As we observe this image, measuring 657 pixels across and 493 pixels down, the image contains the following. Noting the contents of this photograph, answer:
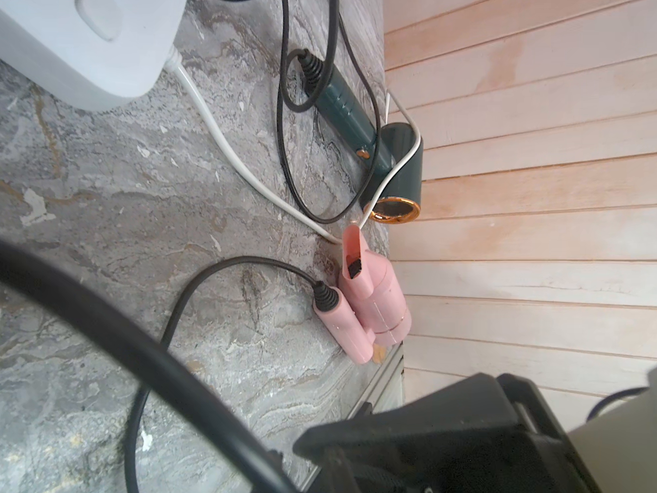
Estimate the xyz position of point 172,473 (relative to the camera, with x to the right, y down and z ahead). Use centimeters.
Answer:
(-9.1, 12.4, 18.0)

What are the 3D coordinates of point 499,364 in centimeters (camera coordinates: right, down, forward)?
(30.6, 20.3, 61.6)

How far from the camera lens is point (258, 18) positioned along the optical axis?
0.27 metres

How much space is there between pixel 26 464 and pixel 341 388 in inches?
12.69

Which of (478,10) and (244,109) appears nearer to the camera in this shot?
(244,109)

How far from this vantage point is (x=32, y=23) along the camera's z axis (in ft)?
0.35

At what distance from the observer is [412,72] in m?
0.60

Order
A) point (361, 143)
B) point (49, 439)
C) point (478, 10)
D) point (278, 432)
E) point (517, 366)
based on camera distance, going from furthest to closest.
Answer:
point (517, 366)
point (478, 10)
point (361, 143)
point (278, 432)
point (49, 439)

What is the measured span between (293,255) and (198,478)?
0.17 metres

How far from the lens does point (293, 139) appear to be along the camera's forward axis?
0.31 meters

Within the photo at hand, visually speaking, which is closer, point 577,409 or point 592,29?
point 592,29

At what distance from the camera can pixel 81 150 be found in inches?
5.71

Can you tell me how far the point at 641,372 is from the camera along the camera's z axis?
0.53 metres

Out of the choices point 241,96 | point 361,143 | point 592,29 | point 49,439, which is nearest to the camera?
point 49,439

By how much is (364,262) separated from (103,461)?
10.10 inches

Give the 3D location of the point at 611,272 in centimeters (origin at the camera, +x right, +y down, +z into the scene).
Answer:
(42.1, 3.9, 53.3)

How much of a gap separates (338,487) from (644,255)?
0.63m

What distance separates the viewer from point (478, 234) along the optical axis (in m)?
0.60

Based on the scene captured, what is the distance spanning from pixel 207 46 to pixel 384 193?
266 mm

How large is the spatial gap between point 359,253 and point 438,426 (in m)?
0.24

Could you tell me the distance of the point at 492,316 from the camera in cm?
61.0

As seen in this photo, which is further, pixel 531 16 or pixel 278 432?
pixel 531 16

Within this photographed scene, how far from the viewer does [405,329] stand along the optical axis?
42.5cm
